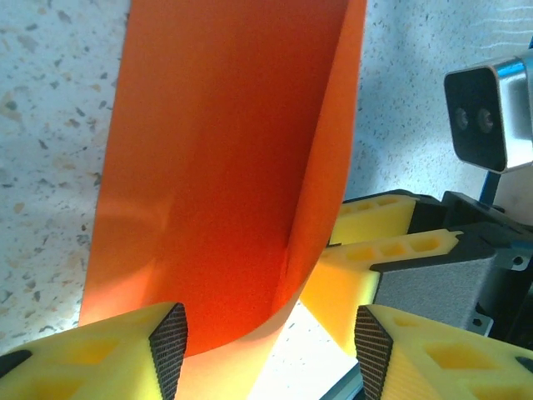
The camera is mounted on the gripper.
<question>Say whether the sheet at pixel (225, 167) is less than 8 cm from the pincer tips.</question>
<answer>Yep.</answer>
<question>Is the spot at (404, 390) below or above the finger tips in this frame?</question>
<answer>Below.</answer>
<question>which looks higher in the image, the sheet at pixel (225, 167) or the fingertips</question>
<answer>The sheet at pixel (225, 167).</answer>
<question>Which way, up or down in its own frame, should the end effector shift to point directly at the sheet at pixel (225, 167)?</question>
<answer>Up.</answer>
